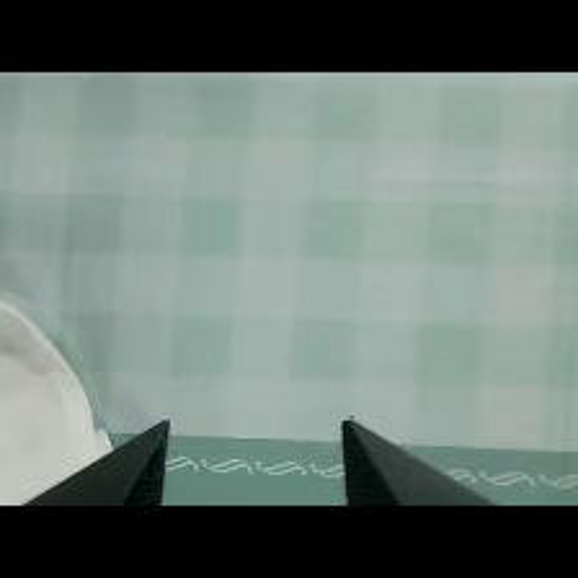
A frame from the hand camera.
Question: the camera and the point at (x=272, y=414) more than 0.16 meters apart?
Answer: yes

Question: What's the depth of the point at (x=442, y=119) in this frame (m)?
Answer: 0.386

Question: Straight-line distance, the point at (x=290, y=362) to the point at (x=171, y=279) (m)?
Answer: 0.096

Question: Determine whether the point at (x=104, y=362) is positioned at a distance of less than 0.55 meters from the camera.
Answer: yes

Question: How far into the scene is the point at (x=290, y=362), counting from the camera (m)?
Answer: 0.384

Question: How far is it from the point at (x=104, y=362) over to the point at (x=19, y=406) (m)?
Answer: 0.065

